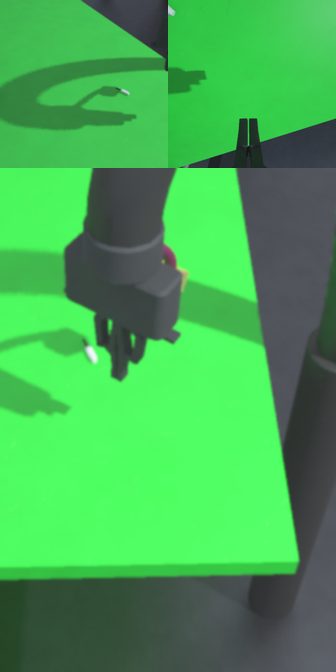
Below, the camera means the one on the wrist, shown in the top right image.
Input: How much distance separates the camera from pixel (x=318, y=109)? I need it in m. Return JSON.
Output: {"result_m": 0.219}
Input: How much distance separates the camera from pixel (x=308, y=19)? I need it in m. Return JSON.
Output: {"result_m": 0.136}
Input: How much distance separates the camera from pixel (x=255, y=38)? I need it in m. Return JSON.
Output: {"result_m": 0.148}
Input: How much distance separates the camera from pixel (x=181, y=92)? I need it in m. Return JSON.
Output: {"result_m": 0.200}
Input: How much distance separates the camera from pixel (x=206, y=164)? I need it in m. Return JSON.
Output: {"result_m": 1.929}
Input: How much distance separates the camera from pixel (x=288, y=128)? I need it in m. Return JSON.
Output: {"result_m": 0.253}
